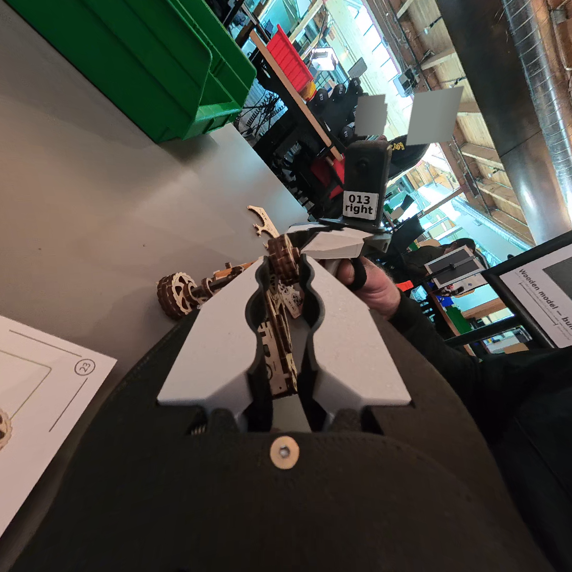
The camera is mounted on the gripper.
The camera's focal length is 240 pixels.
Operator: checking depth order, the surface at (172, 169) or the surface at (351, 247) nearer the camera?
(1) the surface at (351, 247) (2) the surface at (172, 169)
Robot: 1
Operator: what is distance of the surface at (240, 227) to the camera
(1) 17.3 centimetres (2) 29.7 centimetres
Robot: 2
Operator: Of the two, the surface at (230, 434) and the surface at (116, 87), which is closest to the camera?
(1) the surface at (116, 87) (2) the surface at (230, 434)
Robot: 2
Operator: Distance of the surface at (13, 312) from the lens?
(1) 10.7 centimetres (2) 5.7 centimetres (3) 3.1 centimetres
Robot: 1
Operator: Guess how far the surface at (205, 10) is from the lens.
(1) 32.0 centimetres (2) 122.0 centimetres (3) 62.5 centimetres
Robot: 1
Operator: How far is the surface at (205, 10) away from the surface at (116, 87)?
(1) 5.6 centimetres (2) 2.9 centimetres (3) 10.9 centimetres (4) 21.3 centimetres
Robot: 4
